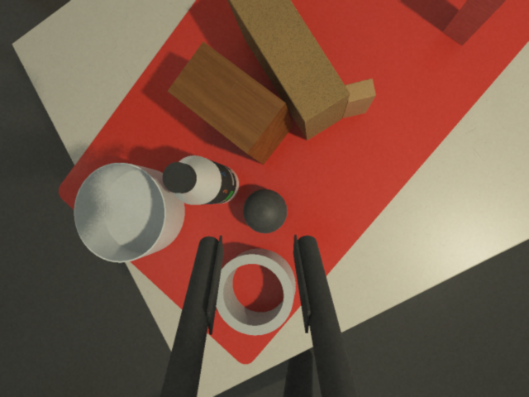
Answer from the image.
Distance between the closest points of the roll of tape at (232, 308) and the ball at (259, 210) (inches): 1.0 inches
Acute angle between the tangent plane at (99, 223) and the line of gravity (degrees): 2°
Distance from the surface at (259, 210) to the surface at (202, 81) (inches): 6.2 inches
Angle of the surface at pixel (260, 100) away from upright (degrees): 90°
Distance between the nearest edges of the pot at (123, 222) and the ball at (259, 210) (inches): 3.6 inches
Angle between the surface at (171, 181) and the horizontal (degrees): 0°
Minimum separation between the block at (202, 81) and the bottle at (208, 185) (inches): 1.2 inches
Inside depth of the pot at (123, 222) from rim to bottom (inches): 2.2 inches
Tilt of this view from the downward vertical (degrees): 9°
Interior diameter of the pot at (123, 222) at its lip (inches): 4.8 inches
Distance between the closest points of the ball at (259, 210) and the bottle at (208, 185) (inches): 0.9 inches
